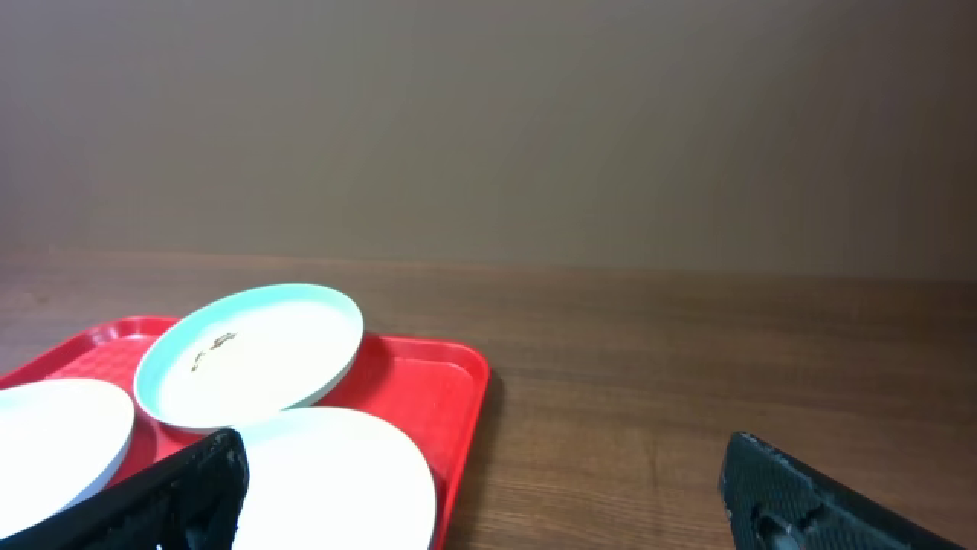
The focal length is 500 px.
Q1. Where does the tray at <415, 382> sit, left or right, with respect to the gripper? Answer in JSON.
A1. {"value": "left"}

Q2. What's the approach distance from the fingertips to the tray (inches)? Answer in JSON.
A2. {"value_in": 10.5}

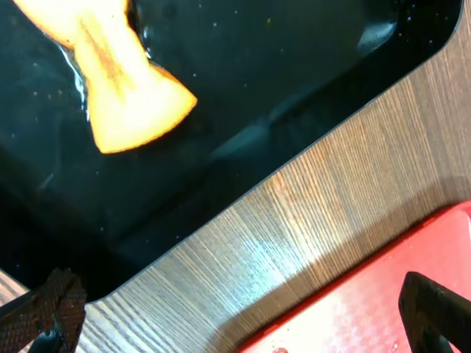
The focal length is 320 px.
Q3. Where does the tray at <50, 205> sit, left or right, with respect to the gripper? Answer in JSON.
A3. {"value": "left"}

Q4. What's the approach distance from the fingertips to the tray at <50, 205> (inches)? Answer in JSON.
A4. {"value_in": 3.3}

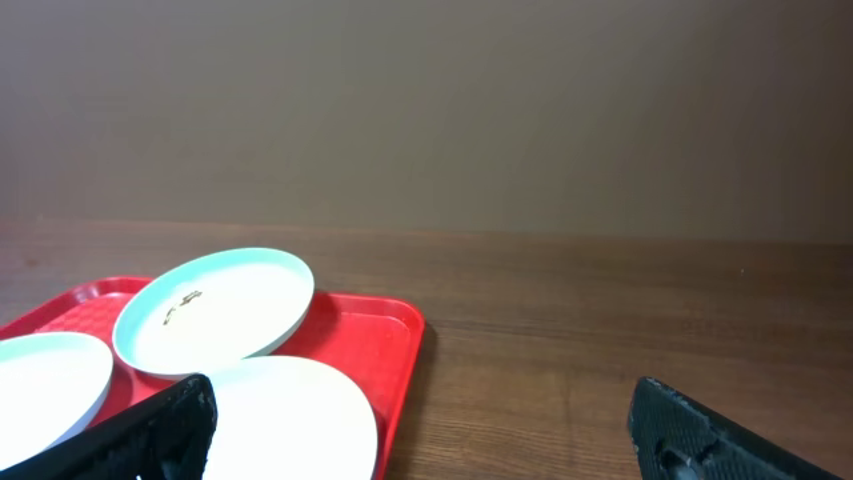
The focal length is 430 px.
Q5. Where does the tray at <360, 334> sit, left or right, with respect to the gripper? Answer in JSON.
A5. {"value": "left"}

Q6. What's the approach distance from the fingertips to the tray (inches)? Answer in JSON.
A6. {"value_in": 10.5}

